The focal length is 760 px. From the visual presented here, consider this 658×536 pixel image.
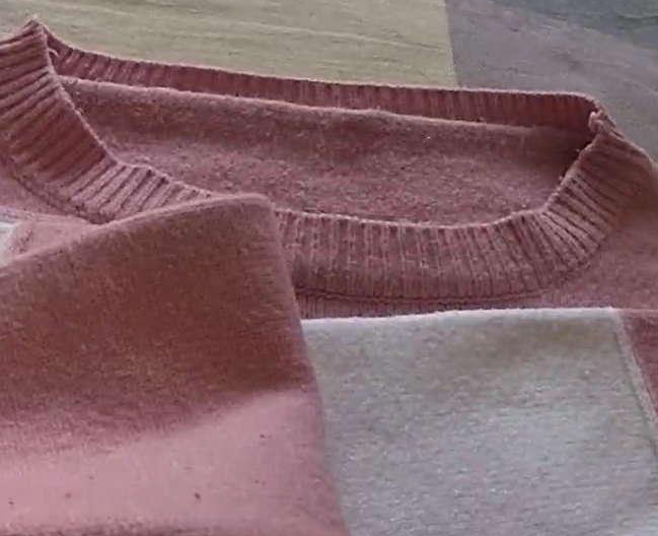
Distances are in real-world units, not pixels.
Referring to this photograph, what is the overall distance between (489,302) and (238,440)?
99 mm

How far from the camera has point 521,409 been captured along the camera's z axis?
0.192 meters

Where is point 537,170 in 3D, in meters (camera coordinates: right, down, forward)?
(0.073, -0.036, 0.262)

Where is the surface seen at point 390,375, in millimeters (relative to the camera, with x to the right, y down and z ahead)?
(15, 27, 190)

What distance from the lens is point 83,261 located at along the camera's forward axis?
15.5cm

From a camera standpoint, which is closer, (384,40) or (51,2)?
(51,2)

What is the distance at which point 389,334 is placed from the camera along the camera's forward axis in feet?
0.649

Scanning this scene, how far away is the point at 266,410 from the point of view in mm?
156

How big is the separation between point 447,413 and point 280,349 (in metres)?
0.051

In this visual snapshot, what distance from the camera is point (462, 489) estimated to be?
0.572ft

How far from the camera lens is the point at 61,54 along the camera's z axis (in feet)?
0.793

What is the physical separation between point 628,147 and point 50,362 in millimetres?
207

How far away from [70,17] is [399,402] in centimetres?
18.7

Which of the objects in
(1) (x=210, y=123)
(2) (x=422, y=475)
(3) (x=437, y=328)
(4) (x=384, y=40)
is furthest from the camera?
(4) (x=384, y=40)

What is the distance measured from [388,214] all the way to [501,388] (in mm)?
68

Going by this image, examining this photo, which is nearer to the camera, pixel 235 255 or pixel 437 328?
pixel 235 255

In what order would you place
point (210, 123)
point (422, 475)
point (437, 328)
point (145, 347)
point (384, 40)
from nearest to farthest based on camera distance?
point (145, 347) → point (422, 475) → point (437, 328) → point (210, 123) → point (384, 40)

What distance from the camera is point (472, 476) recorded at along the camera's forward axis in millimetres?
178

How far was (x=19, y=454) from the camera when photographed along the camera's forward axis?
5.23 inches

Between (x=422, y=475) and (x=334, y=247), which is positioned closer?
(x=422, y=475)

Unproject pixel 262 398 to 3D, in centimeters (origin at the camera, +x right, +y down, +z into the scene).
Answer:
(-1.5, 2.7, 15.8)

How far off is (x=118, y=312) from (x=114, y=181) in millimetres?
73

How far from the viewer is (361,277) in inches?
8.33
